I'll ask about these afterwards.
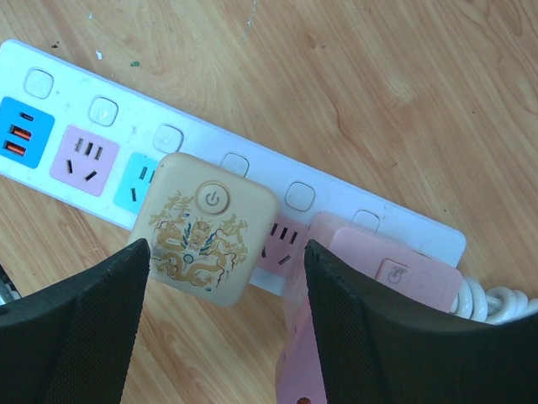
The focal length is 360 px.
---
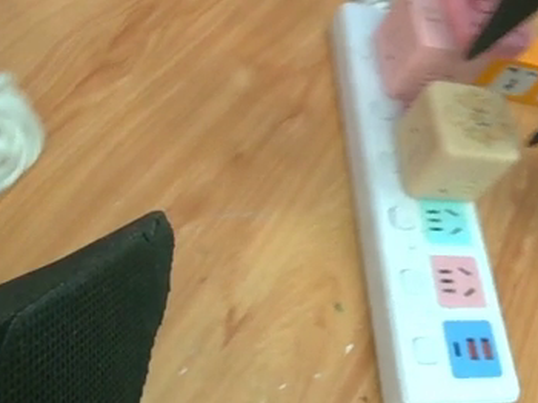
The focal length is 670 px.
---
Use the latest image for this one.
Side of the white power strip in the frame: right.
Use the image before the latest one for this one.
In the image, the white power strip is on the left.
